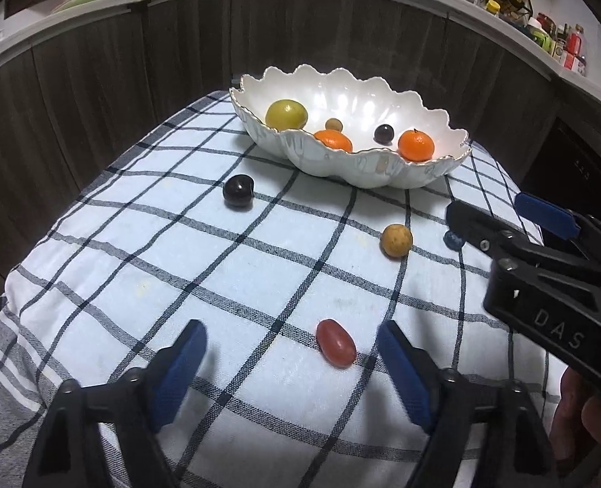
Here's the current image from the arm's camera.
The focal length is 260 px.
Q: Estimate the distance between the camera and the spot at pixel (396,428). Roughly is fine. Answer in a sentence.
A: The scene depth at the spot at pixel (396,428) is 4 in.
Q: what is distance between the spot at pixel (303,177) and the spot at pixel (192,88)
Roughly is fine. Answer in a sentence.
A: The spot at pixel (303,177) and the spot at pixel (192,88) sit about 31 in from each other.
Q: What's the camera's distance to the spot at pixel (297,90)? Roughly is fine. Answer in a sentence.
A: The camera's distance to the spot at pixel (297,90) comes out to 13 in.
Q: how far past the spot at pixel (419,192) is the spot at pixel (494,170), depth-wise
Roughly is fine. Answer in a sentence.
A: In this image, the spot at pixel (494,170) is behind the spot at pixel (419,192) by roughly 3 in.
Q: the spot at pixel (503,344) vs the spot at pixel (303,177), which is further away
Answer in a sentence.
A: Looking at the spot at pixel (503,344) and the spot at pixel (303,177), the one further back is the spot at pixel (303,177).
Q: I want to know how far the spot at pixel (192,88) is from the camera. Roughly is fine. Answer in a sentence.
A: From the look of it, the spot at pixel (192,88) is 29 in from the camera.
